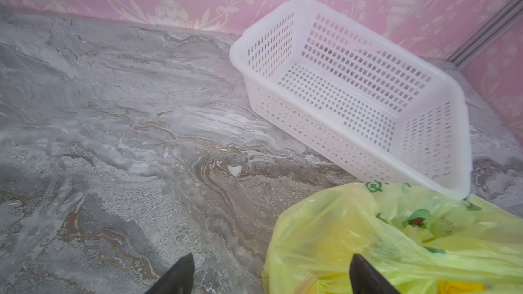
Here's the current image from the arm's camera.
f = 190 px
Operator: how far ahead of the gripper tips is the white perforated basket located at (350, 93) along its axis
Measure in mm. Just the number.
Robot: 379
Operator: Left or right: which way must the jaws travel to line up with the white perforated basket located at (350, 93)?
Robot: right
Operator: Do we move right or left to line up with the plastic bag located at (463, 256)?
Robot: right
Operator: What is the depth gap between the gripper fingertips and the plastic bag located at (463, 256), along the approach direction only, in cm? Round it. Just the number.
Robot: 4
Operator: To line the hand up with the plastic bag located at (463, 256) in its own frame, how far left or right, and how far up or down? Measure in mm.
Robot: right 147 and down 43
